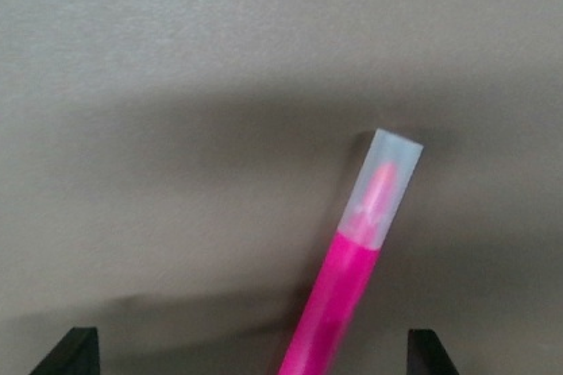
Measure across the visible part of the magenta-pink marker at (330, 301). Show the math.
True size ~ 1.5 cm
Endpoints: (310, 293), (353, 311)
Size in pixels = sqrt((353 - 310)**2 + (311 - 293)**2) = 47 px
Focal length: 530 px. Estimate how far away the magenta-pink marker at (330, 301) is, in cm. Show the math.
Depth = focal length * true size / size in pixels = 530 * 1.5 / 47 = 16.9 cm
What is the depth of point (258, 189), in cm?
16.7
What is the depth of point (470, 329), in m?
0.180
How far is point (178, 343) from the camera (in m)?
0.174
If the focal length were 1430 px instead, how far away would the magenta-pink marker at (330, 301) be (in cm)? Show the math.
Depth = focal length * true size / size in pixels = 1430 * 1.5 / 47 = 45.6 cm
